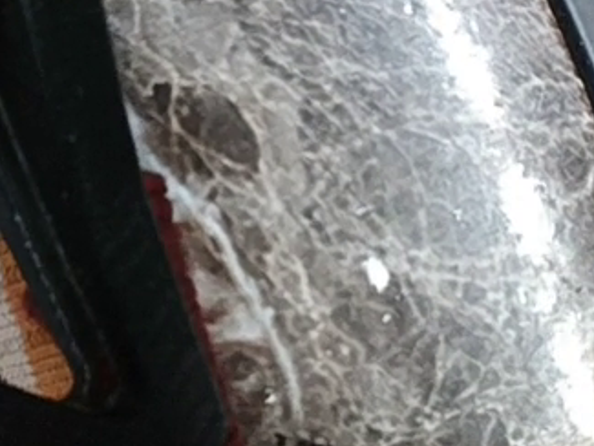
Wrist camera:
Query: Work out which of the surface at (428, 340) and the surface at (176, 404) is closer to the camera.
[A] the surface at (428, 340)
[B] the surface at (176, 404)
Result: B
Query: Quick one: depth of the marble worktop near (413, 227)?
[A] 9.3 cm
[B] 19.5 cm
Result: A
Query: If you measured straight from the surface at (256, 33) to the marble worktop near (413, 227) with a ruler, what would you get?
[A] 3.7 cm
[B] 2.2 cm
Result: A
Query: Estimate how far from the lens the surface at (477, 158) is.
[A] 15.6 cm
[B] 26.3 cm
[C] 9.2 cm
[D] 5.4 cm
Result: C
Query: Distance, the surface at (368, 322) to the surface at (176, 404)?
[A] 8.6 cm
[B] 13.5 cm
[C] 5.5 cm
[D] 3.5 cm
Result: D
